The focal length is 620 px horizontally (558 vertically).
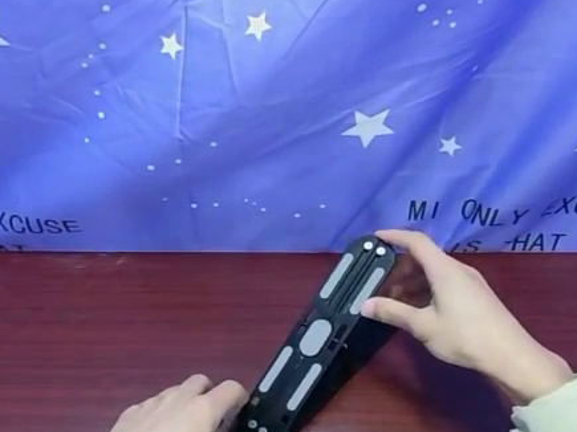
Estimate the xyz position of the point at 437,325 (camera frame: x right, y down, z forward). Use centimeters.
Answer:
(10.9, 8.9, 44.7)

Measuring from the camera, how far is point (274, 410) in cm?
49.0

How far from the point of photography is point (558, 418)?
38.2 centimetres

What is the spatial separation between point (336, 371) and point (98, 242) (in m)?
0.311

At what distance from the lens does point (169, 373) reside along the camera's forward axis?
0.566 meters

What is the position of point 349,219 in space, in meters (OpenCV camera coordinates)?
(0.066, 0.005, 0.672)

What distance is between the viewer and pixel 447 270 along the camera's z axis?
462 millimetres

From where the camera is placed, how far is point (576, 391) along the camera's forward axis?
1.274 feet

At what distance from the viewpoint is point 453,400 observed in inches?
21.01

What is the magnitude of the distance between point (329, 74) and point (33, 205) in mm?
340

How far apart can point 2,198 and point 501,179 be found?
51.4cm

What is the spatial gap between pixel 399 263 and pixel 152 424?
0.803 feet

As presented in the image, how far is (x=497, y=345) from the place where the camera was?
0.423m

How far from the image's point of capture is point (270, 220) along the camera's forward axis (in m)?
0.662

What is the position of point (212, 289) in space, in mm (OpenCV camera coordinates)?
(-81, 88, 652)

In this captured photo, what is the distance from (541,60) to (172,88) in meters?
0.323

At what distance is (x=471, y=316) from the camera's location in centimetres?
43.8
